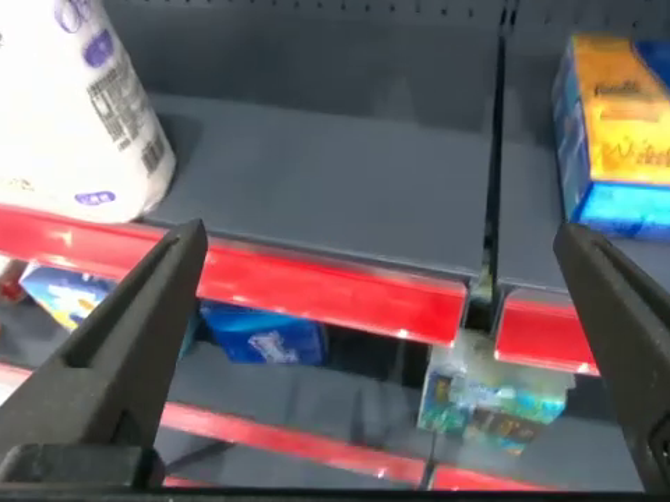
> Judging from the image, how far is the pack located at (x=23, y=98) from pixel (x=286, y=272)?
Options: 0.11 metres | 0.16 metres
0.16 metres
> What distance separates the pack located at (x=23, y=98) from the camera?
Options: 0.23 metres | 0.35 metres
0.23 metres
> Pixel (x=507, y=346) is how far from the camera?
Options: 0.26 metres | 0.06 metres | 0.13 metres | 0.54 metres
0.26 metres
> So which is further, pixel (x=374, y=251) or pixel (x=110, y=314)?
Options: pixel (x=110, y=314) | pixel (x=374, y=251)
pixel (x=374, y=251)
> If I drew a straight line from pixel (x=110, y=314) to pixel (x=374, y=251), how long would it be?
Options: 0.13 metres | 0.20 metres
0.20 metres
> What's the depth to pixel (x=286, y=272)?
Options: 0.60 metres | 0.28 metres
0.28 metres
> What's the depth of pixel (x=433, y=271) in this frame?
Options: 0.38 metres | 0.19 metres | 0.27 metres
0.27 metres
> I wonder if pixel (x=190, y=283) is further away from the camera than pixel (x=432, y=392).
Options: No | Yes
No
